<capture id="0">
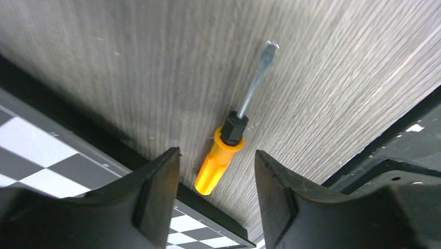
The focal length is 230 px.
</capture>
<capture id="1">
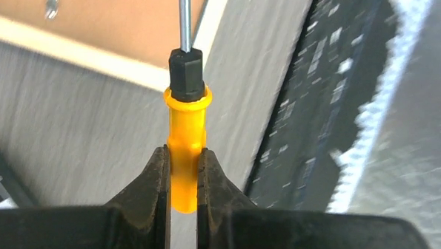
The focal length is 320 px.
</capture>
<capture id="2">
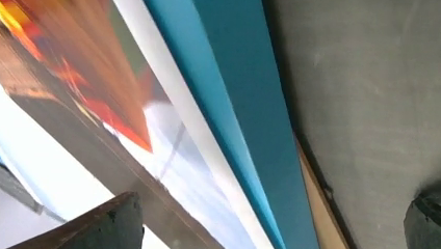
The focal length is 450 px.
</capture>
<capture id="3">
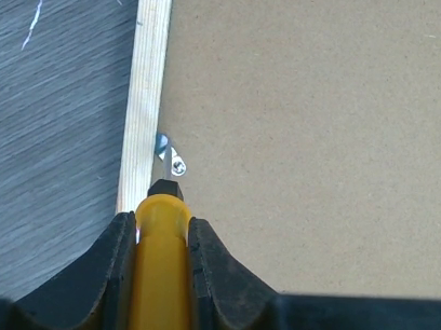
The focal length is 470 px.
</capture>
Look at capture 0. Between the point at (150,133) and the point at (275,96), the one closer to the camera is the point at (275,96).
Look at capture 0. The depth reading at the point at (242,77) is 4.7 in.
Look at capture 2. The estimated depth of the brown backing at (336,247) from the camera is 7.7 in.
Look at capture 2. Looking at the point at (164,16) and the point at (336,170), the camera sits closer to the point at (164,16).
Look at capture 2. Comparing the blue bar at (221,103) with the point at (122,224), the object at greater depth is the point at (122,224).
